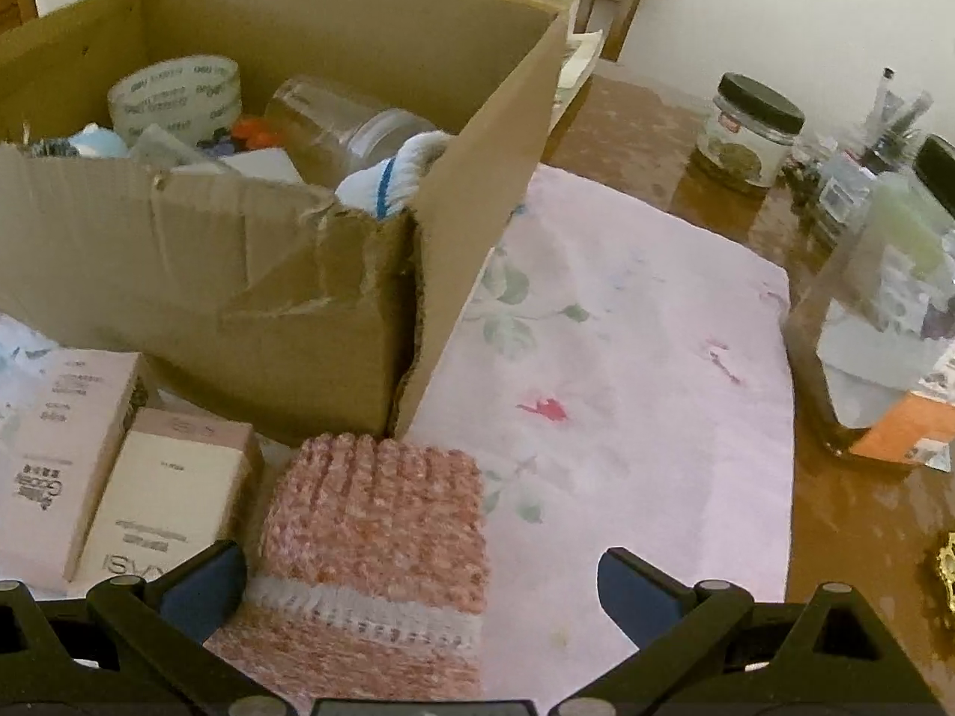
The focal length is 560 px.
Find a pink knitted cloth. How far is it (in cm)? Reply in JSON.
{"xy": [365, 594], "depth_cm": 12.8}
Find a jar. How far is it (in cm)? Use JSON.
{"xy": [744, 144], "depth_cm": 31.8}
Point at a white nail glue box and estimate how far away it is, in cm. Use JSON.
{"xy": [182, 475], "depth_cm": 15.0}
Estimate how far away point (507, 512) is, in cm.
18.1
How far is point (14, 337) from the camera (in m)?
0.200
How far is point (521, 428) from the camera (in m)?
0.201
